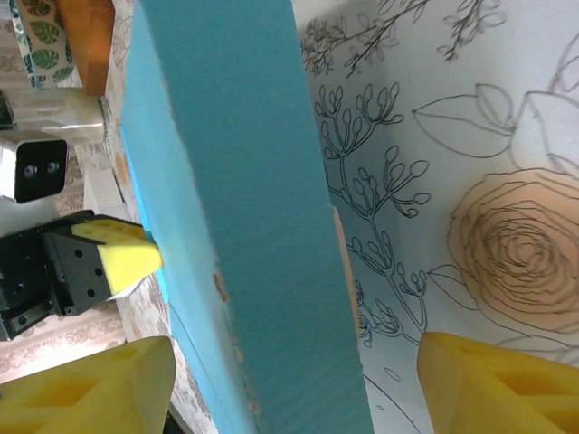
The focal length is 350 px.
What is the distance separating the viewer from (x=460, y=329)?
0.326 feet

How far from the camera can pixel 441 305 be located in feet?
0.336

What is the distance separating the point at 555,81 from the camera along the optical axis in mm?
69

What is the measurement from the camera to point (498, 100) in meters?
0.078

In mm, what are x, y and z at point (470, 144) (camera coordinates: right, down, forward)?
(43, -18, 85)

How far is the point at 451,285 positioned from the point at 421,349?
0.066ft

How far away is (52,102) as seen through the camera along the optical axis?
37.7 centimetres

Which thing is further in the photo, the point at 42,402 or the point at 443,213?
the point at 443,213

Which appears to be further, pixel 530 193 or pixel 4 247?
pixel 4 247

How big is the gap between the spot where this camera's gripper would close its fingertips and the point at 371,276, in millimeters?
42

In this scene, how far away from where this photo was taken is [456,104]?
0.281ft

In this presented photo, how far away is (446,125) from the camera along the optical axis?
89 millimetres

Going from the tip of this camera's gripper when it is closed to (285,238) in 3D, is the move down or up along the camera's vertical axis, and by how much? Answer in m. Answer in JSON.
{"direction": "up", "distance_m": 0.032}

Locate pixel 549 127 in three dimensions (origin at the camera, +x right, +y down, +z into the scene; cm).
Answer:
(5.3, -1.8, 7.2)

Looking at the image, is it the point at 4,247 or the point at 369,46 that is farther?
the point at 4,247

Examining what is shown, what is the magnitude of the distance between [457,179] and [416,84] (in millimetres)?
27

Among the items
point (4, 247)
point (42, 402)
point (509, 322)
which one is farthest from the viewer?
point (4, 247)

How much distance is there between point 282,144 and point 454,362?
5.8cm

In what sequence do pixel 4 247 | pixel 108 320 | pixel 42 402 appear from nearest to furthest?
pixel 42 402, pixel 4 247, pixel 108 320

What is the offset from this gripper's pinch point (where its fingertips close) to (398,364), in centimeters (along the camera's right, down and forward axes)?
(3.6, 1.6, 2.9)

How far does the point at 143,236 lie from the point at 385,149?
0.646 ft

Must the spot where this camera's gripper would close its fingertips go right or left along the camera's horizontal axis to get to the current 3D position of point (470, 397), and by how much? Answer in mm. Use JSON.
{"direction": "right", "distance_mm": 34}

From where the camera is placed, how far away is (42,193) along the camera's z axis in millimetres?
244

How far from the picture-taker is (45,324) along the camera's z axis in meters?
0.714

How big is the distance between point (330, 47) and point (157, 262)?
0.181 meters

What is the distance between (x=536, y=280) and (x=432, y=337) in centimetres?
2.7

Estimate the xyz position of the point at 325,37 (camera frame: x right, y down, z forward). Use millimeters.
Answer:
(11, -58, 114)
